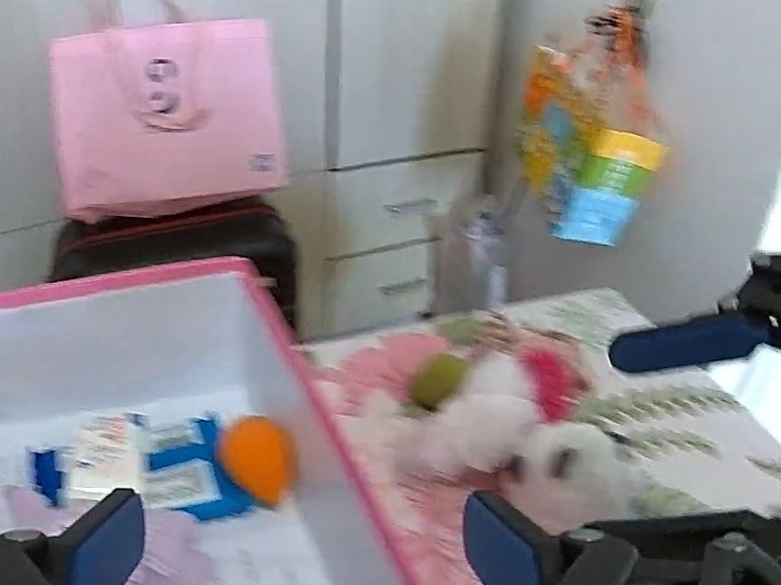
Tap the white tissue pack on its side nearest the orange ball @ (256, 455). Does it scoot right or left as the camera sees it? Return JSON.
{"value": "left"}

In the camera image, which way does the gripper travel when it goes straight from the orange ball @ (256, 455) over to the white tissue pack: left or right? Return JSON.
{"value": "left"}

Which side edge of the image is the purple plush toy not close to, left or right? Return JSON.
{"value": "right"}

